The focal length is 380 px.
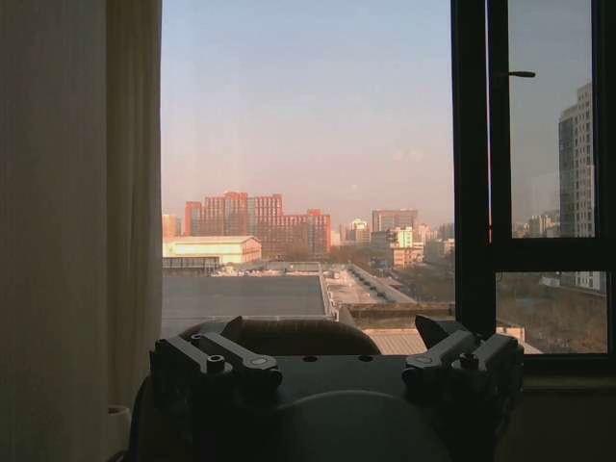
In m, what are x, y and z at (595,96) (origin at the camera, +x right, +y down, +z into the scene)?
(1.082, -0.527, 1.424)

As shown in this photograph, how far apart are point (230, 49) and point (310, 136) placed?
16.35 inches

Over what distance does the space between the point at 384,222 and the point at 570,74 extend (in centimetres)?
91.0

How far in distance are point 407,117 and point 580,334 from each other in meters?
1.046

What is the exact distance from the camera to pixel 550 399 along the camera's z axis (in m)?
0.896

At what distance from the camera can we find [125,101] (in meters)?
0.943

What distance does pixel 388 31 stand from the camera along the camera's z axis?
4.480 ft

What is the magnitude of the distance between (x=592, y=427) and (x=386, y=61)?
1255mm

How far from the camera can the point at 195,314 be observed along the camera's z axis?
4.551 ft

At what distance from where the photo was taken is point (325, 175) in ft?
4.545

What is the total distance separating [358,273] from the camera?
141.1cm

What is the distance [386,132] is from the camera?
4.545ft

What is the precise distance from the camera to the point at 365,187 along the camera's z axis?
4.573 feet

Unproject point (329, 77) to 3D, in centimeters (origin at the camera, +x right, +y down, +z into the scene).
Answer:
(7.3, -57.1, 136.4)

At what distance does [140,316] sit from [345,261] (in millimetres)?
728

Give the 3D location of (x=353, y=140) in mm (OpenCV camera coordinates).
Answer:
(161, -349, 1382)

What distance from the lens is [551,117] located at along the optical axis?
56.06 inches

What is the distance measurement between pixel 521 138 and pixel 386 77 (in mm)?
559
